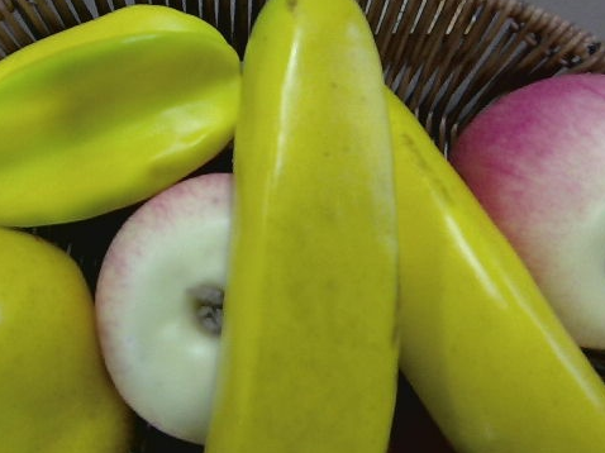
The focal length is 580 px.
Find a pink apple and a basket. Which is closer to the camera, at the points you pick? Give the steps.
Pink apple: at (163, 268), depth: about 15.9 cm
Basket: at (457, 44), depth: about 21.6 cm
Comparison: 15.9 < 21.6
Answer: pink apple
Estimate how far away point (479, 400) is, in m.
0.14
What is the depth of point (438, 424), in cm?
14.9
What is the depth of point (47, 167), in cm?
17.4
